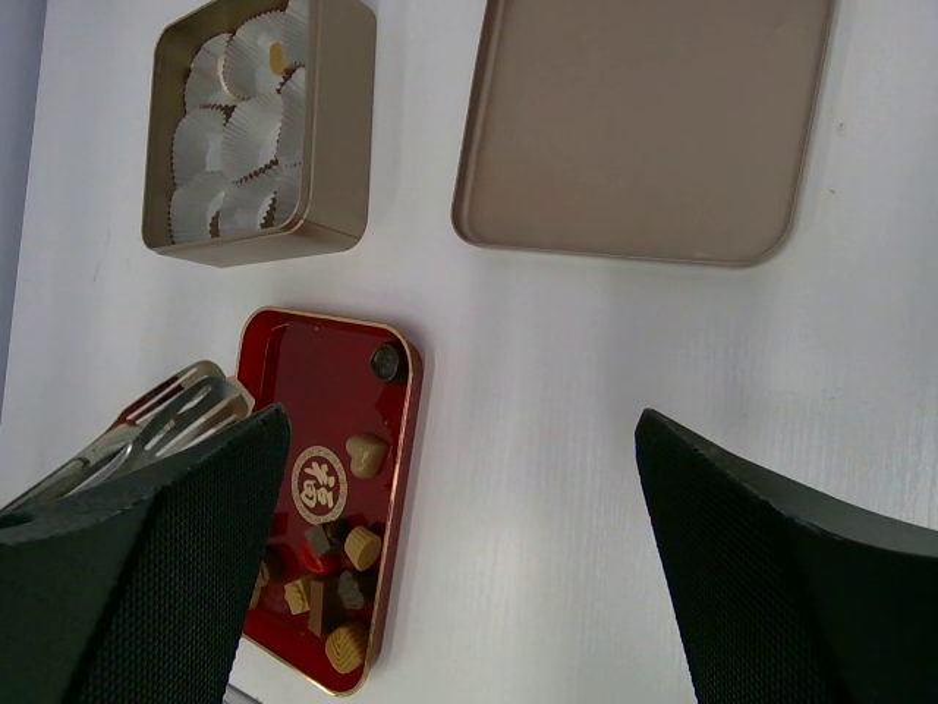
In this photo, is the tray at column 304, row 363 on the right or the left side of the gripper? left
where is the chocolate at column 327, row 615 relative to the tray at column 304, row 363 in camera left/right, up/down, forward/back terms? Report lengths in centimetres. Use signs: + is right and up and forward. [+3.0, -16.2, -5.3]
